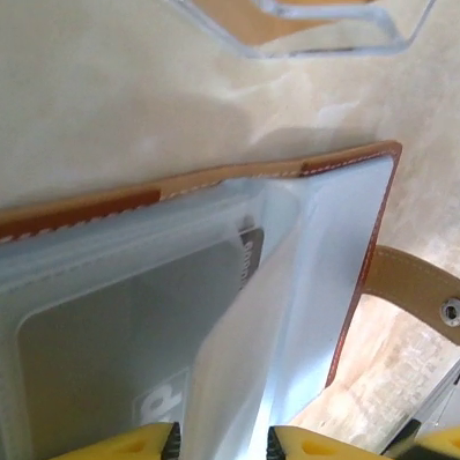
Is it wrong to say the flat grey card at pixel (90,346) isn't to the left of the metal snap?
yes

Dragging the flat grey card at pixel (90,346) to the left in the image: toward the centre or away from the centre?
away from the centre

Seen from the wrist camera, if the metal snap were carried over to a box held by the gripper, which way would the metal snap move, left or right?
left

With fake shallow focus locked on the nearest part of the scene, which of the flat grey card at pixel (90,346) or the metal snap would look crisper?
the flat grey card

